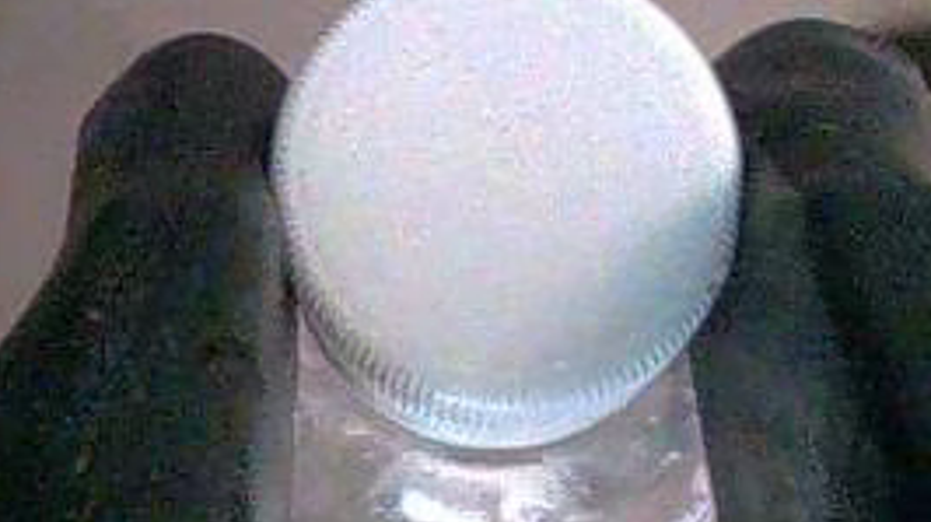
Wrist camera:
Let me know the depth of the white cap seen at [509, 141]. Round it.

I'd say 8 centimeters.

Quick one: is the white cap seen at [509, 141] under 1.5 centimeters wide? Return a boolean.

False

